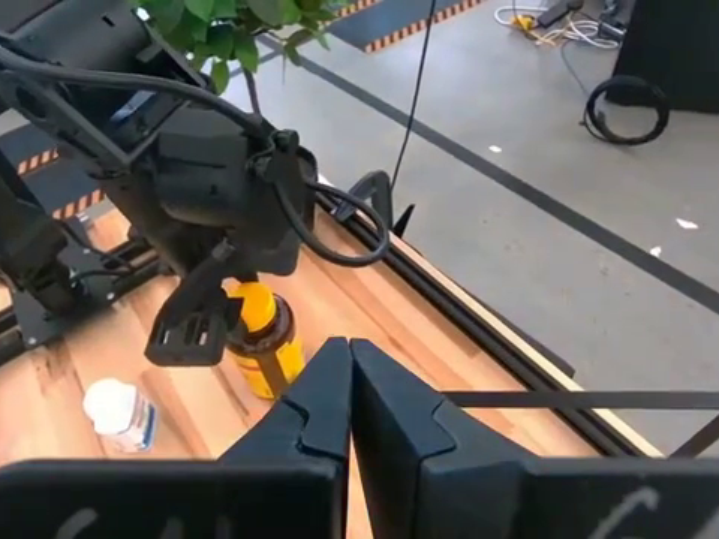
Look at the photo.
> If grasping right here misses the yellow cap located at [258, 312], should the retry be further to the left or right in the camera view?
left
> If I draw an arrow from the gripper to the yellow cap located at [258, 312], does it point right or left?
left
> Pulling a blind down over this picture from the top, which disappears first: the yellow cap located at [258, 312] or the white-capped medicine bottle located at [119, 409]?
the yellow cap
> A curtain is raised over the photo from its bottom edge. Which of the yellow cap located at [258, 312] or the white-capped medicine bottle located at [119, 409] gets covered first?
the white-capped medicine bottle
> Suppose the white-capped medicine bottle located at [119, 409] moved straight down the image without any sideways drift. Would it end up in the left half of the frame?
yes
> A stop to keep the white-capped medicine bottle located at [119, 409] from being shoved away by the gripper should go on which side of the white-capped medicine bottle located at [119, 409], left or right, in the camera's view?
left
